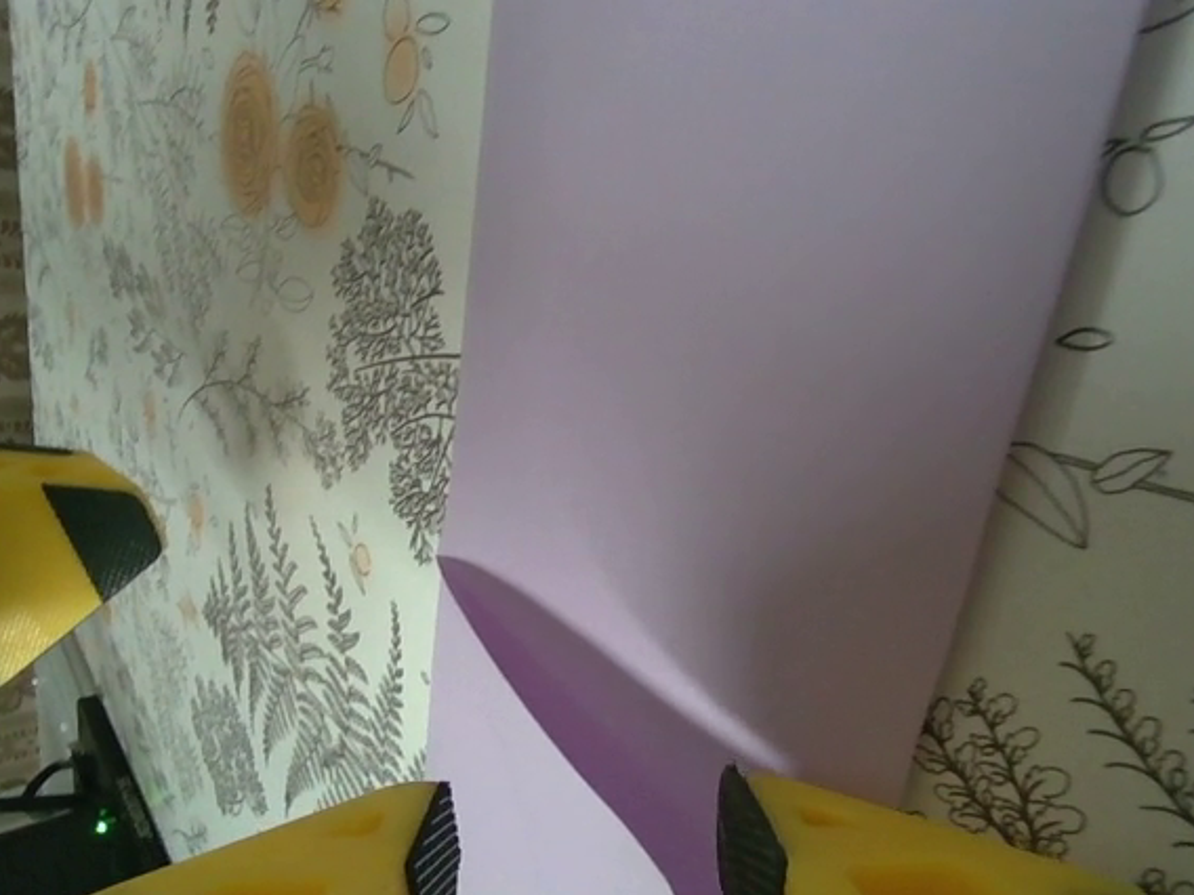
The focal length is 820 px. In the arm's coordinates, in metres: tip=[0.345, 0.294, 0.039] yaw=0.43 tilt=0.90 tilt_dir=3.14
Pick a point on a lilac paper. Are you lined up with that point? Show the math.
Lilac paper: at (776, 225)
Where the gripper would land if lowered vertically: (727, 756)
Error right in the picture ≈ 0.008 m
Error up in the picture ≈ 0.067 m
Picture right, in the arm's axes = (cos(yaw), sin(yaw)) = (cos(0.43), sin(0.43)) = (0.909, 0.417)
Picture up, in the arm's axes = (-sin(yaw), cos(yaw)) = (-0.417, 0.909)
Move = error right * picture right + error up * picture up = 0.008 * (0.909, 0.417) + 0.067 * (-0.417, 0.909) = (-0.021, 0.064) m
Target = tip + move = (0.345, 0.294) + (-0.021, 0.064) = (0.324, 0.358) m
Length of the move = sqrt((-0.021)^2 + 0.064^2) = 0.067 m
Lined up (within 0.02 m)? 0.067 >= 0.02, so no
